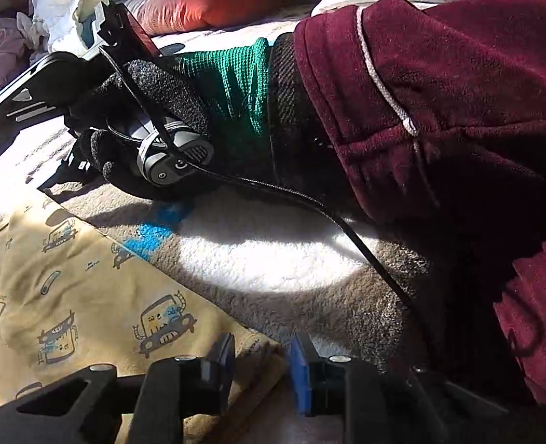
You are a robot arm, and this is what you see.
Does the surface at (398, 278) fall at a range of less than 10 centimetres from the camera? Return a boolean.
False

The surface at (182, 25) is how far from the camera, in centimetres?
67.5 centimetres.

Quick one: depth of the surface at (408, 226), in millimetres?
214 millimetres.

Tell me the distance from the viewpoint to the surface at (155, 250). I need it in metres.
0.237 metres.

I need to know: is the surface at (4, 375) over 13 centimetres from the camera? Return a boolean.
True

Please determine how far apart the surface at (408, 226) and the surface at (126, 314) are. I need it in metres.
0.166 metres.

